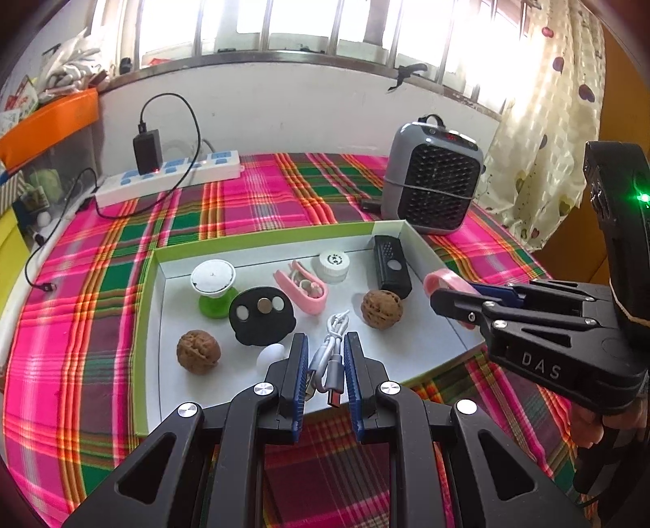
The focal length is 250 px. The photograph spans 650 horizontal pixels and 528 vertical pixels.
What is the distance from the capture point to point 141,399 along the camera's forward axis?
0.098 metres

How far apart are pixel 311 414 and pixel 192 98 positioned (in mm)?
544

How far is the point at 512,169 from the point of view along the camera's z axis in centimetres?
54.4

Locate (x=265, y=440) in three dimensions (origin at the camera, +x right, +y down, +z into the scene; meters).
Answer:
(-0.019, 0.053, 0.066)

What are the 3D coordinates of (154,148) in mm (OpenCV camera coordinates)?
(-259, -193, 278)

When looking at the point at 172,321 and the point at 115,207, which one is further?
the point at 115,207

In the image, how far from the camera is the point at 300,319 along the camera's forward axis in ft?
0.616

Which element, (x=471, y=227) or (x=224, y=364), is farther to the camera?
(x=471, y=227)

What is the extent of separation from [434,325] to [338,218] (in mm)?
168

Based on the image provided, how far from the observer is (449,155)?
22.3 centimetres

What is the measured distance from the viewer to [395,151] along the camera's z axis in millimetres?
238

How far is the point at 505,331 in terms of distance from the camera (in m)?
0.085

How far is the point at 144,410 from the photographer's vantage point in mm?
96

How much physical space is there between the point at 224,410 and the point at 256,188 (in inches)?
12.48

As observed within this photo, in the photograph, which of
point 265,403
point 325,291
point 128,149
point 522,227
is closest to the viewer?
point 265,403

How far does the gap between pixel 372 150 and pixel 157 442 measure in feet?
2.042

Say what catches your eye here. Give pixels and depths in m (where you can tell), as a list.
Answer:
- black adapter (147,151): 0.275 m
- black remote-like block (392,266): 0.210 m
- bundled white USB cable (331,357)
- pink-and-green plaid tablecloth (101,293)
- white round jar (332,264): 0.207 m
- white power strip (170,174): 0.301 m

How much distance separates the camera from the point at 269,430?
6.5 cm
